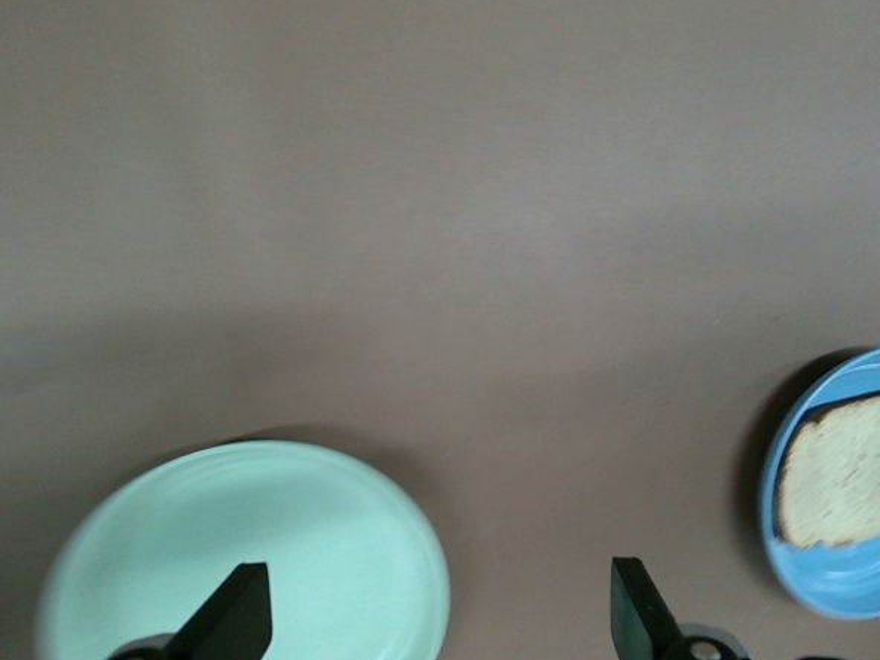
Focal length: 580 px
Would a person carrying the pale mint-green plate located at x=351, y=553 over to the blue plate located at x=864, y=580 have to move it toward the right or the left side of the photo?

right

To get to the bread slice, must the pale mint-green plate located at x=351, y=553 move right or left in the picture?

right

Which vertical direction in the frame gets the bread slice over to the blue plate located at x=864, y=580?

down

